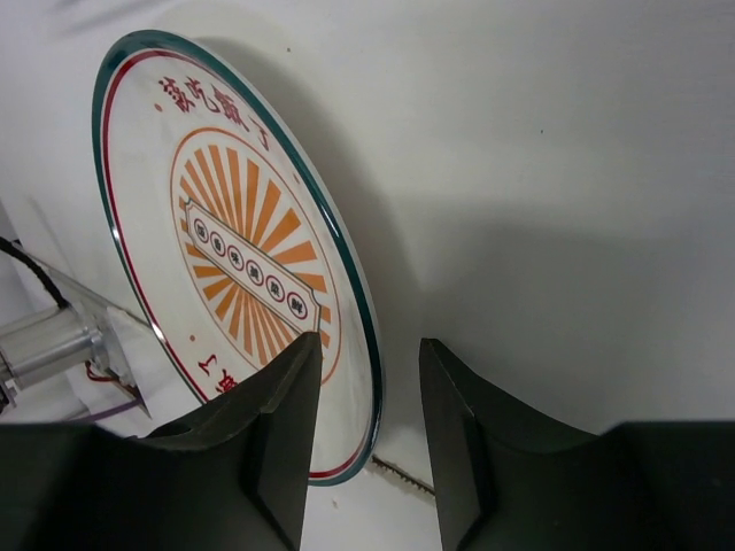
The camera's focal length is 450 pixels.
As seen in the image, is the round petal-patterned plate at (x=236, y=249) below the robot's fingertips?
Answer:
no
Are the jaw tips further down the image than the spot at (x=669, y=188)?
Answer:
yes
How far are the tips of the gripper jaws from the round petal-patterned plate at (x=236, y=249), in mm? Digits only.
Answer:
88
